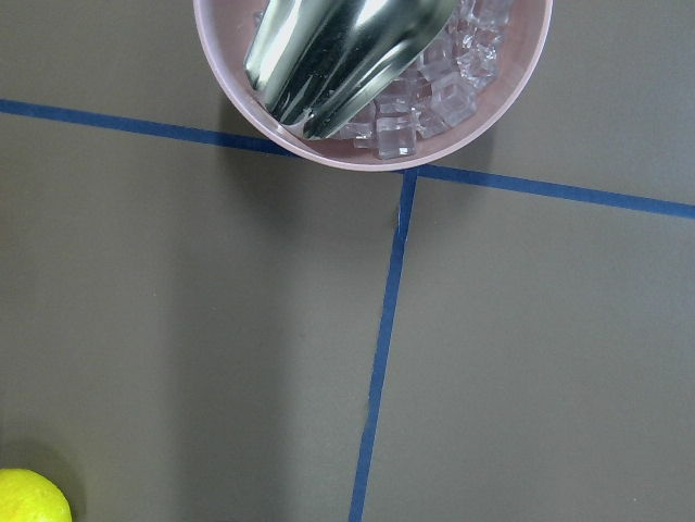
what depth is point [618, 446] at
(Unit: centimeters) ~39.4 centimeters
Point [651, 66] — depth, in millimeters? ~375 millimeters
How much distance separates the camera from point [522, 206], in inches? ~15.1 inches
